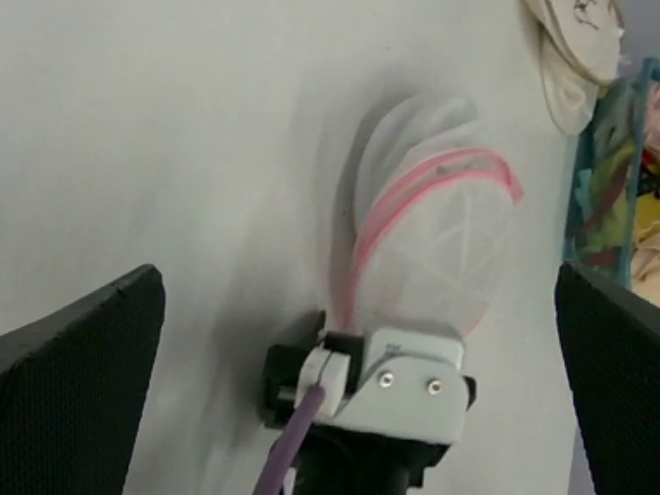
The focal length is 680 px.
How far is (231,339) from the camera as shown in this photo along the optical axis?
0.393 metres

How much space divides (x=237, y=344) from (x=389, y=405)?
0.450ft

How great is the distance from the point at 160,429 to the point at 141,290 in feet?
0.784

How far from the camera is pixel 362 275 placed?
443mm

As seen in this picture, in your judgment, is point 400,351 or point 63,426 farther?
point 400,351

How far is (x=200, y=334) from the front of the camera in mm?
375

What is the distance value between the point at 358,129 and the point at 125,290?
0.369 meters

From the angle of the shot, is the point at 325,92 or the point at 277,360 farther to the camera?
the point at 325,92

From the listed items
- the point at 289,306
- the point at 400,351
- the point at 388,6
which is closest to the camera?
the point at 400,351

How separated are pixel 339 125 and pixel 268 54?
0.080 m

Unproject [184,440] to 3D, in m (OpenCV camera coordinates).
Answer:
(-0.076, 0.101, 0.370)

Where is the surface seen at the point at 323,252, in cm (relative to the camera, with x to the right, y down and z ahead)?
(-0.4, 0.3, 45.7)

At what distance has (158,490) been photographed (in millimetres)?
358

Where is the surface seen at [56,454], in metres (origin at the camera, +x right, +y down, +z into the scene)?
(-0.040, 0.030, 0.104)

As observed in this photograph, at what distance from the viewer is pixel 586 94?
75.4 centimetres

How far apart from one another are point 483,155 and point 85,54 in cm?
26.9

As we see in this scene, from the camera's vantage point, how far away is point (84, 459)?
0.113 meters

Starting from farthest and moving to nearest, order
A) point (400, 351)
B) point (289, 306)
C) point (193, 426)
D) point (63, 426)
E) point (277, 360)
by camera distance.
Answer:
point (289, 306)
point (193, 426)
point (277, 360)
point (400, 351)
point (63, 426)

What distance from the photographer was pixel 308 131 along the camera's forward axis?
17.26 inches

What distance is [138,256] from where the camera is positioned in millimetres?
341

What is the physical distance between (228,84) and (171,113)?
0.046 meters

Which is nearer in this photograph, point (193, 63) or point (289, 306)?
point (193, 63)

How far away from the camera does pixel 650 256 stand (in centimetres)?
80.1
